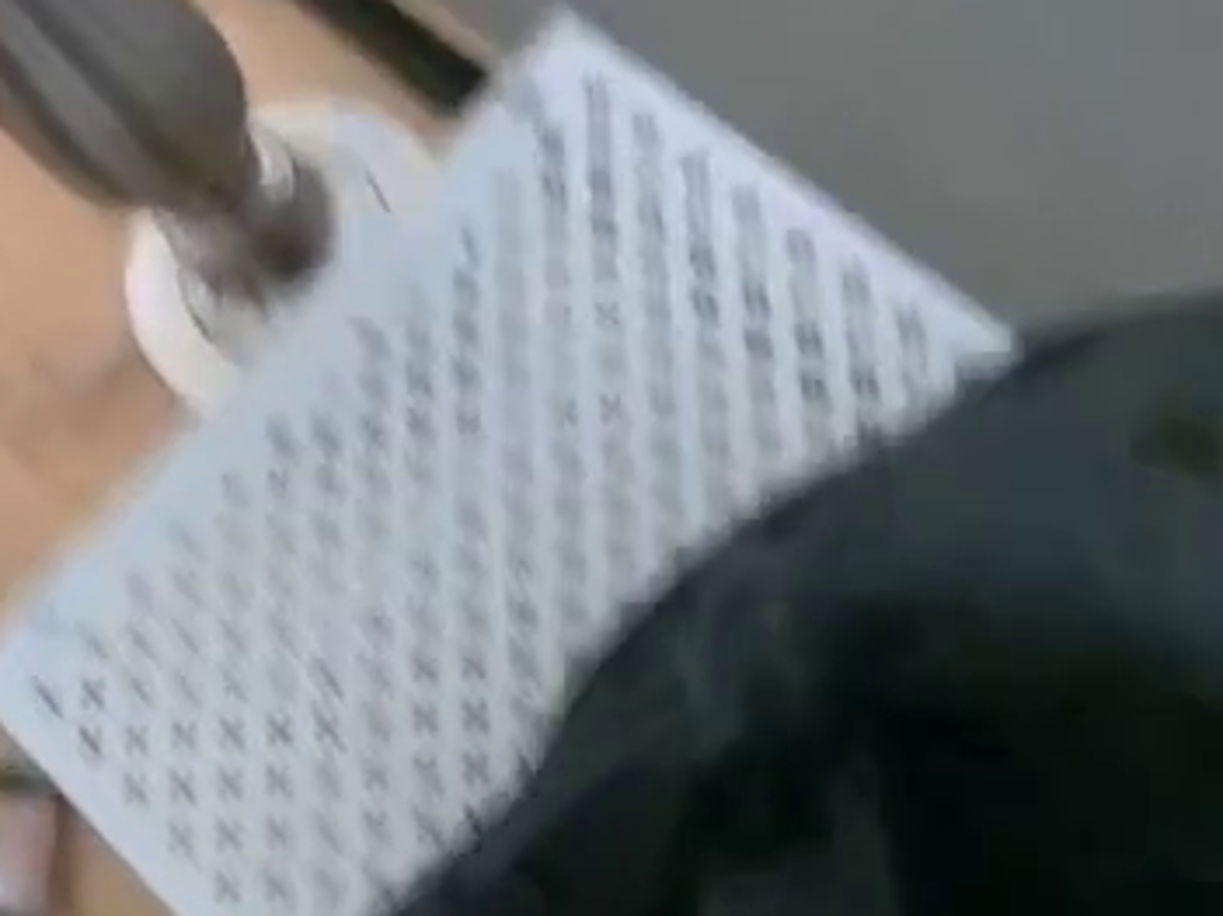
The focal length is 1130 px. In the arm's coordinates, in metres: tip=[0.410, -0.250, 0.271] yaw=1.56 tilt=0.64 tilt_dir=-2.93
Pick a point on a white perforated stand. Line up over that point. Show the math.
White perforated stand: pixel (555, 381)
Going straight down, the gripper lands at: (829, 815)
Error right in the image ≈ -0.058 m
Error up in the image ≈ 0.094 m
Image right, in the arm's axes = (cos(yaw), sin(yaw)) = (cos(1.56), sin(1.56)) = (0.011, 1.000)
Image up, in the arm's axes = (-sin(yaw), cos(yaw)) = (-1.000, 0.011)
Move = error right * image right + error up * image up = -0.058 * (0.011, 1.000) + 0.094 * (-1.000, 0.011) = (-0.095, -0.057) m
Goal = tip + move = (0.410, -0.250) + (-0.095, -0.057) = (0.315, -0.307) m
Distance to move = sqrt((-0.095)^2 + (-0.057)^2) = 0.111 m
Lined up to begin with (within 0.02 m)? 0.111 >= 0.02, so no
